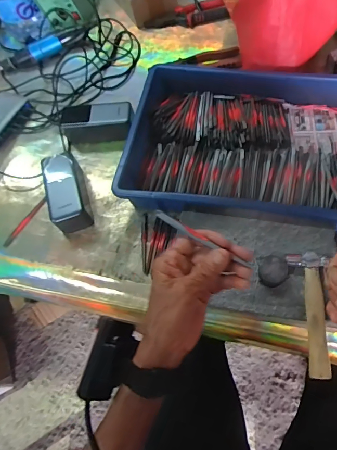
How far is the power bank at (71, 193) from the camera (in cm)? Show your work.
Edge pixels: (58, 153), (74, 233)
Real size ≈ 13.7 cm
Size in pixels = √((74 − 58)² + (233 − 153)²) = 82 px
Focal length ≈ 340 px
Depth = focal length × real size / size in pixels = 340 × 13.7 / 82 = 56.8 cm
